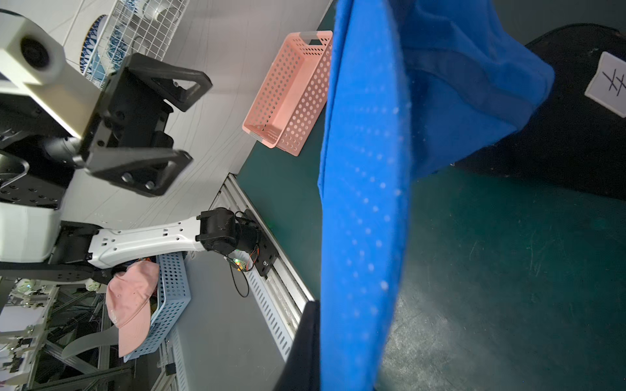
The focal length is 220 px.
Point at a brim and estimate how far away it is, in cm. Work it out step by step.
Location: (133, 331)
Edges: (127, 322), (144, 339)
Apparent size = √((144 - 127)² + (339 - 322)²) = 24 px
Physical size ≈ 7.0 cm
Distance from the camera = focal length · physical size / apparent size = 220 · 7.0 / 24 = 64.2 cm
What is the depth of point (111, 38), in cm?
47.2
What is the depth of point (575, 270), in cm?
24.7
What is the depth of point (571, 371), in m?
0.229
